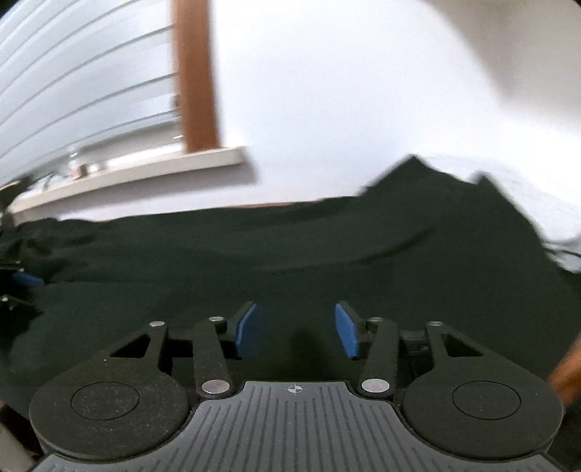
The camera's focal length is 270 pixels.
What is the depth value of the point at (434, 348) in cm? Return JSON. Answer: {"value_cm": 7.0}
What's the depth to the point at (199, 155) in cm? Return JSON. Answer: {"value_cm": 45.8}
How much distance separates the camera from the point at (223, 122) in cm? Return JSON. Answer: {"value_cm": 45.5}
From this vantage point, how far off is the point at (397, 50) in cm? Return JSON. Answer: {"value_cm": 42.3}
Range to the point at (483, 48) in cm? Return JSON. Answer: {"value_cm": 37.7}
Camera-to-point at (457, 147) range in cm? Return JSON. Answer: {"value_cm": 51.4}
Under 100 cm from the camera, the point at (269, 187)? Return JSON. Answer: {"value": true}
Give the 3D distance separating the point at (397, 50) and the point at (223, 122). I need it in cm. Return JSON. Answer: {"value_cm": 38.1}
